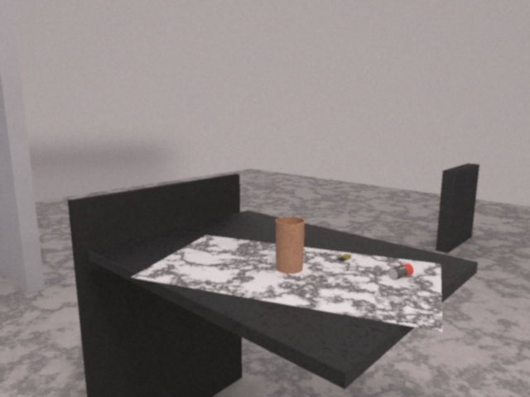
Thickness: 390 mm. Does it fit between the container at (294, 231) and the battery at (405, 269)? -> no
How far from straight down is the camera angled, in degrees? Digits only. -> 78
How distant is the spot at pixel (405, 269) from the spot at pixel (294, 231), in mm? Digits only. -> 246
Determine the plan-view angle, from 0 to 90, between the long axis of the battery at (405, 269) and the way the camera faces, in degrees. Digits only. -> 57
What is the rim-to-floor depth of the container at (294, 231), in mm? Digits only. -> 109
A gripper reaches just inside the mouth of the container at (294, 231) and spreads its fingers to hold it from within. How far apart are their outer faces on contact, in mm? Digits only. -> 60
